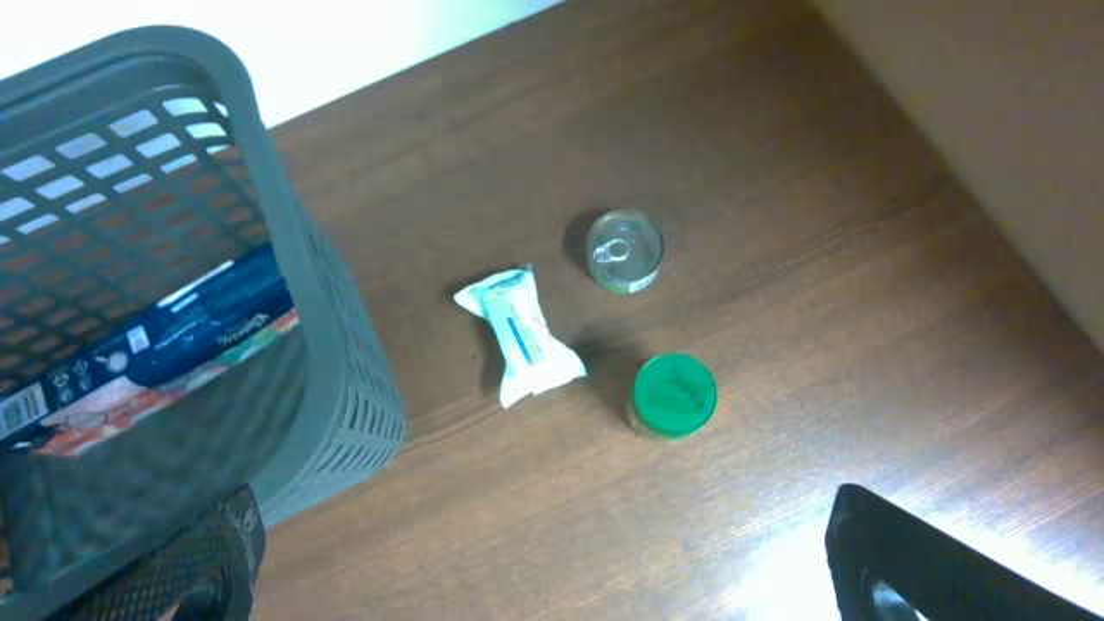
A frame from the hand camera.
1. 4 cm of clearance, enough for the tin can at (x=623, y=240)?
Options: Yes | No
No
2. What's the as-the-crow-flies distance from the tin can at (x=623, y=240) to the package at (x=501, y=299)?
Options: 19 cm | 13 cm | 9 cm
13 cm
